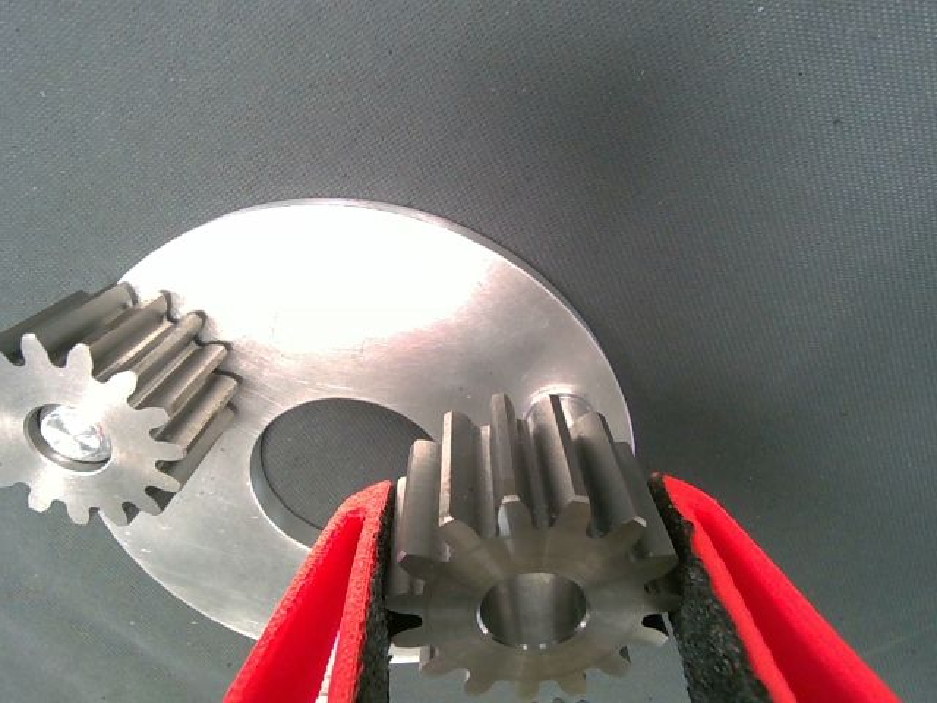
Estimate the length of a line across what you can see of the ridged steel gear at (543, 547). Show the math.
True size ≈ 3.8 cm
Edge pixels: (393, 547), (672, 547)
Size in the image = 672 - 393 = 279 px
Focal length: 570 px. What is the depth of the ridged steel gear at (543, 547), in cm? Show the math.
Distance from the camera = focal length × true size / size in the image = 570 × 3.8 / 279 = 7.8 cm
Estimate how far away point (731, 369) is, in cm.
13.0
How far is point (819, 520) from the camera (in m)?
0.150
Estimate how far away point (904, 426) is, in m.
0.136
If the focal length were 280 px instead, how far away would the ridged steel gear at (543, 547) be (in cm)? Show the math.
Distance from the camera = focal length × true size / size in the image = 280 × 3.8 / 279 = 3.8 cm
